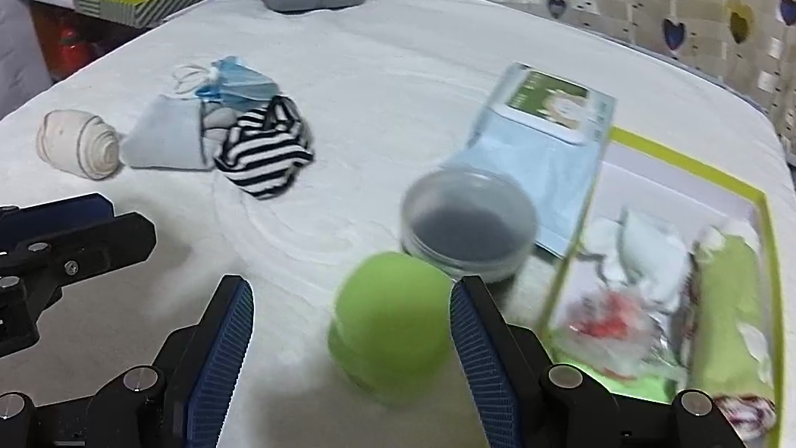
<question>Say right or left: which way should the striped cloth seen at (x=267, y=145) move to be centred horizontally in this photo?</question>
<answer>right</answer>
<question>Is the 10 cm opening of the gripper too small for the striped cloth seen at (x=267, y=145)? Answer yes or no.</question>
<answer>no</answer>
